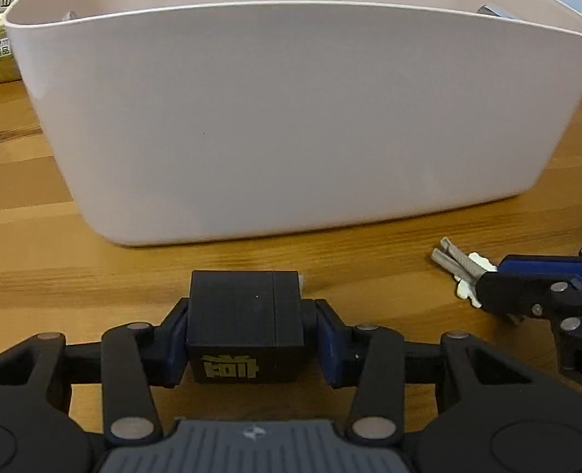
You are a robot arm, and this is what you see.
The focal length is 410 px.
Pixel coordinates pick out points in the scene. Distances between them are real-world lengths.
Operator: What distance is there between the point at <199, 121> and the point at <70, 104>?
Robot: 4.3 centimeters or so.
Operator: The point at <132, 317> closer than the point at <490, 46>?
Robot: No.
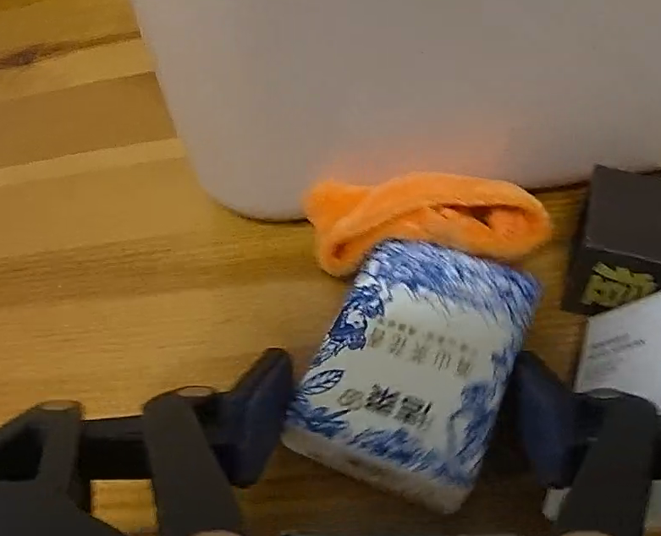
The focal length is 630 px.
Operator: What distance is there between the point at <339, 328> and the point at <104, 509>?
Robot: 8.0 centimeters or so.
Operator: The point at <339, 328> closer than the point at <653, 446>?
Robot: No.
